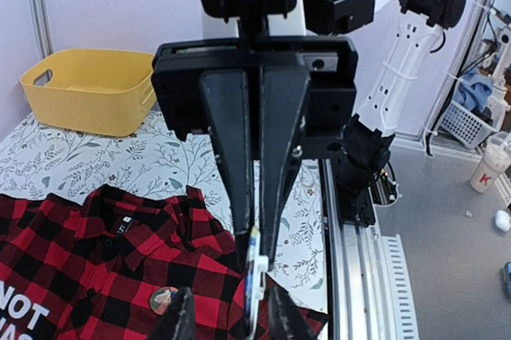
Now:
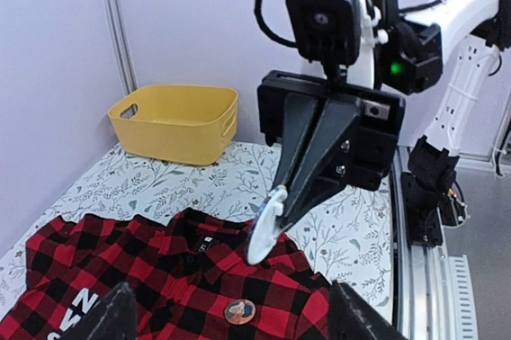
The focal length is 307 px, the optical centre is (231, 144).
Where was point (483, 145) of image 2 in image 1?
[414, 125]
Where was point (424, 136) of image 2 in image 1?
[356, 114]
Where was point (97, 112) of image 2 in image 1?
[9, 79]
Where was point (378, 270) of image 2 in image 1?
[310, 250]
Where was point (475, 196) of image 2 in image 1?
[406, 175]
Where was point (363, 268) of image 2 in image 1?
[294, 249]
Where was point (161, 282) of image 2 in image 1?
[79, 270]
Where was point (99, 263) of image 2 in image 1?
[12, 251]
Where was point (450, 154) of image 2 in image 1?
[383, 134]
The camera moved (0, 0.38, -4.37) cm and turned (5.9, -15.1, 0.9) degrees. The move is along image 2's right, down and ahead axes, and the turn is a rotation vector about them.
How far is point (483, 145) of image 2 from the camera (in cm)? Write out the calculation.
Match in image 1: (414, 125)
Lens distortion: too large to triangulate
Depth by eye ~ 58.8 cm
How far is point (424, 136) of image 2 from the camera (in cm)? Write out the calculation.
Match in image 1: (356, 114)
Lens distortion: too large to triangulate
Depth by eye ~ 44.6 cm
